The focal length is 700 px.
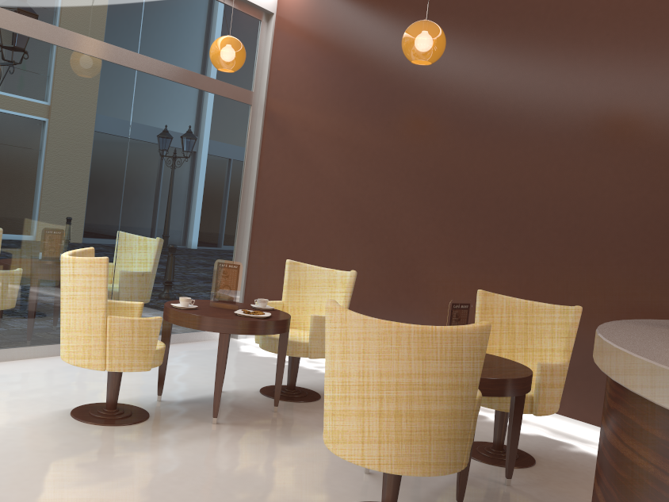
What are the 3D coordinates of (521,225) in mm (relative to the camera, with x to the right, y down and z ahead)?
(1516, -207, 5729)

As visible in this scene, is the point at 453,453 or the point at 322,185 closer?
the point at 453,453

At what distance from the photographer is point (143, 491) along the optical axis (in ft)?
10.9

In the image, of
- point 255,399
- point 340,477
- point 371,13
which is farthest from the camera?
point 371,13

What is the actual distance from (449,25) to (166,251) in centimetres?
334

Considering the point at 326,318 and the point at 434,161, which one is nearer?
the point at 326,318

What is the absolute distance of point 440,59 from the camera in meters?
6.29

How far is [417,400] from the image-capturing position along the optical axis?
290cm

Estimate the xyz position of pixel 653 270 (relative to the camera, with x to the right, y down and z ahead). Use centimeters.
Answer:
(223, 13, 494)

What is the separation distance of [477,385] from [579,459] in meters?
2.09

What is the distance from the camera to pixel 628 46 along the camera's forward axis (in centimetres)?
517

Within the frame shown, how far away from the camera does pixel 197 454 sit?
12.9 ft

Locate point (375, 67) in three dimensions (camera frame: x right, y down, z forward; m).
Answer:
(0.39, -1.76, 6.71)

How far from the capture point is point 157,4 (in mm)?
6236

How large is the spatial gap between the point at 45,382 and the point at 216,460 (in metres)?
1.82

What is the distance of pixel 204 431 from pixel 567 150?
135 inches

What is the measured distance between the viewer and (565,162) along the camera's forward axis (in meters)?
5.49

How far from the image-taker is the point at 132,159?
622 cm

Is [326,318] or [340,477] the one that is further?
[340,477]

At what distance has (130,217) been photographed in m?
6.28

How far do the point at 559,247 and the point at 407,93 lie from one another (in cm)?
204

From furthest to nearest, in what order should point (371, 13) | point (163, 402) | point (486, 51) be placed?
1. point (371, 13)
2. point (486, 51)
3. point (163, 402)

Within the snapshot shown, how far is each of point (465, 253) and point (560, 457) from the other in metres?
1.97
